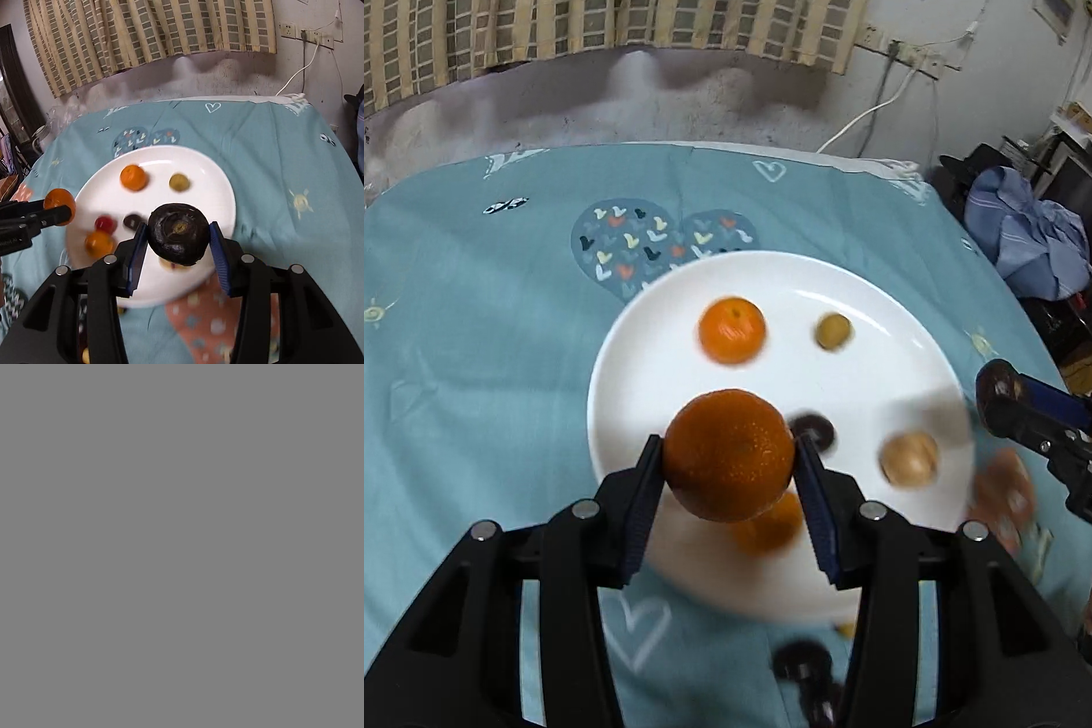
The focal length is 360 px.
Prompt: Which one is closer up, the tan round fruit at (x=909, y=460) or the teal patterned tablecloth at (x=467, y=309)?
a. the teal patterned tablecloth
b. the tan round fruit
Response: b.

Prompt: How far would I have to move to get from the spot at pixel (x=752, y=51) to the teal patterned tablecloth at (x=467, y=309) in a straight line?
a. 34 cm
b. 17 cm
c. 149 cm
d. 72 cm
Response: d.

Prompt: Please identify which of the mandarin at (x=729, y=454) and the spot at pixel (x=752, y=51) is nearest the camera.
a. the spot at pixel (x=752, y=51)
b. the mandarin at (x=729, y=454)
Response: b.

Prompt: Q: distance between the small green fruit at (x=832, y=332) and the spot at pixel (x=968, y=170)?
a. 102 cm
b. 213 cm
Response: a.

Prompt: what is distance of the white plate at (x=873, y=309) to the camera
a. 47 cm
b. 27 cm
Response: b.

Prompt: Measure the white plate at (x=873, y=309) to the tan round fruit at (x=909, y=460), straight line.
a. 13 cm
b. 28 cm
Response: a.

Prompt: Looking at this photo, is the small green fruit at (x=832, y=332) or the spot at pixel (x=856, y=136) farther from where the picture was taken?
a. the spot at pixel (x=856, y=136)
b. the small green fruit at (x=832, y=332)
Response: a.

